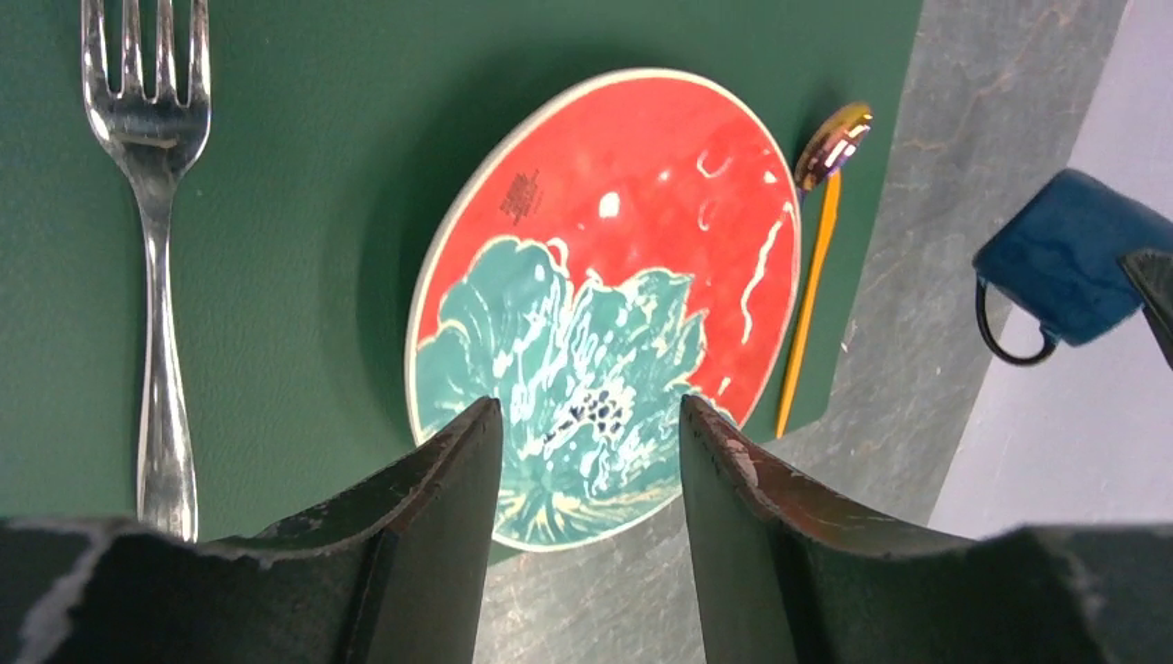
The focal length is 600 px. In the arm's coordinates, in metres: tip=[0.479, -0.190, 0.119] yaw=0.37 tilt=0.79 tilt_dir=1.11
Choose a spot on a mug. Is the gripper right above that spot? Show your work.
Mug: pixel (1049, 262)
Where the gripper would land: (453, 320)
Error right in the image ≈ 0.362 m
Error up in the image ≈ -0.024 m, ignoring height (the point only appears above the landing spot because of the viewpoint)
Image right, in the arm's axes = (cos(yaw), sin(yaw)) = (cos(0.37), sin(0.37)) = (0.932, 0.362)
Image up, in the arm's axes = (-sin(yaw), cos(yaw)) = (-0.362, 0.932)
Move = error right × image right + error up × image up = 0.362 × (0.932, 0.362) + (-0.024) × (-0.362, 0.932) = (0.346, 0.109) m
New position = tip + move = (0.479, -0.190) + (0.346, 0.109) = (0.825, -0.081) m
Length of the move = √(0.346² + 0.109²) = 0.363 m
Lined up (within 0.02 m)? 0.363 ≥ 0.02, so no
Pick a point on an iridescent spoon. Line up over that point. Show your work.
Iridescent spoon: pixel (829, 151)
Where the gripper would land: (453, 320)
Error right in the image ≈ 0.225 m
Error up in the image ≈ 0.044 m
Image right, in the arm's axes = (cos(yaw), sin(yaw)) = (cos(0.37), sin(0.37)) = (0.932, 0.362)
Image up, in the arm's axes = (-sin(yaw), cos(yaw)) = (-0.362, 0.932)
Move = error right × image right + error up × image up = 0.225 × (0.932, 0.362) + 0.044 × (-0.362, 0.932) = (0.194, 0.122) m
New position = tip + move = (0.479, -0.190) + (0.194, 0.122) = (0.673, -0.068) m
Length of the move = √(0.194² + 0.122²) = 0.229 m
Lined up before the move (within 0.02 m)? 0.229 ≥ 0.02, so no
